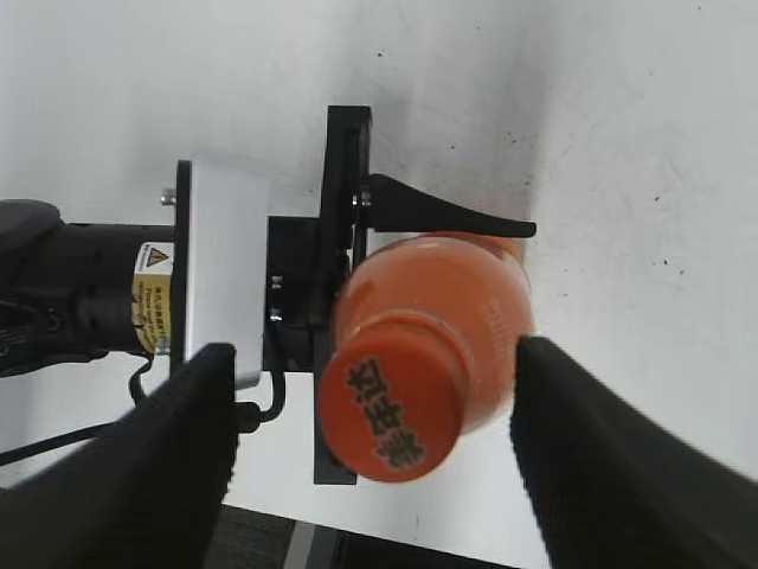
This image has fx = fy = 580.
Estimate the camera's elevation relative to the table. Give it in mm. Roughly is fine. The camera is at 342 millimetres.
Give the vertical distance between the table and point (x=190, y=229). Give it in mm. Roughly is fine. Its height is 197 millimetres.
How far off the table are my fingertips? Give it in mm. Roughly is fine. The tips are 228 millimetres up.
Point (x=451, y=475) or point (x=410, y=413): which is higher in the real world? Point (x=410, y=413) is higher.
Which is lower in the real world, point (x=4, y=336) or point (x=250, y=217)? It's point (x=4, y=336).
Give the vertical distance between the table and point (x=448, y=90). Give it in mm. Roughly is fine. It's 0 millimetres up.
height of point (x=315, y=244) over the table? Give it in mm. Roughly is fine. Its height is 132 millimetres.
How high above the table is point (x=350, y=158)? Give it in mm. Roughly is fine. It's 105 millimetres up.
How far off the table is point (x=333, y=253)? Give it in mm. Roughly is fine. Its height is 129 millimetres.
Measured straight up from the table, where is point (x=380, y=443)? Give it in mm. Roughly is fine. Its height is 241 millimetres.
